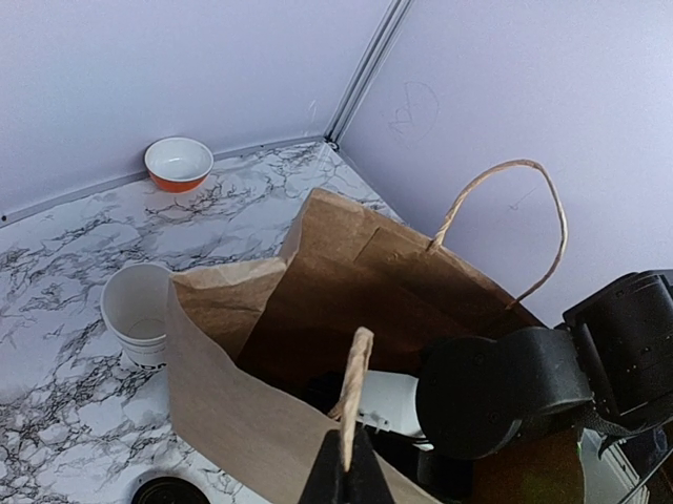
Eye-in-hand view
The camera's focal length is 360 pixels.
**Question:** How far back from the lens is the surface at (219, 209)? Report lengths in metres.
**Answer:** Maybe 0.575m.

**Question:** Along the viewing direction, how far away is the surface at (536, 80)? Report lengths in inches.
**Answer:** It's about 20.5in away.

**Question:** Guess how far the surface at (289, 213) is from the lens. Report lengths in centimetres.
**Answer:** The camera is 63.6cm from the surface at (289, 213).

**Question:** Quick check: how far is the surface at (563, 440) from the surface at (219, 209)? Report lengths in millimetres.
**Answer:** About 567mm apart.

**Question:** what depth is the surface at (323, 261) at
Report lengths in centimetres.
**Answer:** Estimated at 25.3cm.

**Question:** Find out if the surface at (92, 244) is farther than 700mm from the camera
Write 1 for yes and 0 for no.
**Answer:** 0

